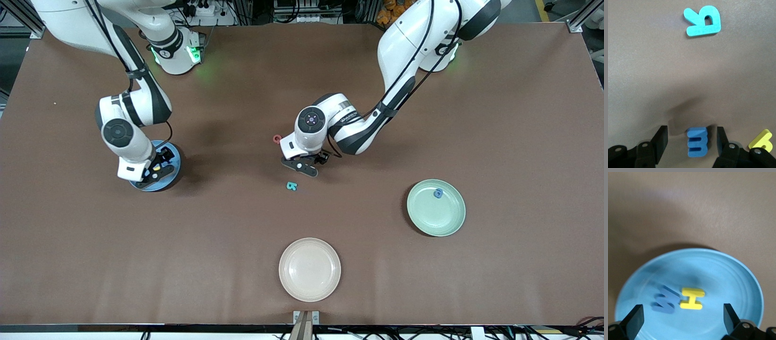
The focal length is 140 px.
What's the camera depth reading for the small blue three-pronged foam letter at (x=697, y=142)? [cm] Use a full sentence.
Along the camera's viewing axis, the small blue three-pronged foam letter at (x=697, y=142) is 16.0 cm out.

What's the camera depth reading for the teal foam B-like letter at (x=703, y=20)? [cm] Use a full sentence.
Along the camera's viewing axis, the teal foam B-like letter at (x=703, y=20) is 13.1 cm out.

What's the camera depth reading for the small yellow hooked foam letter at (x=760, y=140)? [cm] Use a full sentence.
Along the camera's viewing axis, the small yellow hooked foam letter at (x=760, y=140) is 16.0 cm out.

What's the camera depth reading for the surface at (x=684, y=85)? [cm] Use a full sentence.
Along the camera's viewing axis, the surface at (x=684, y=85) is 15.2 cm out.

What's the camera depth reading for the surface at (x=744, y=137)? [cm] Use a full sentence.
Along the camera's viewing axis, the surface at (x=744, y=137) is 16.7 cm out.

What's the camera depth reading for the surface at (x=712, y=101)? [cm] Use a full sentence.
Along the camera's viewing axis, the surface at (x=712, y=101) is 15.7 cm out.

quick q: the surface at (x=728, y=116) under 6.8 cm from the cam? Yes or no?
no

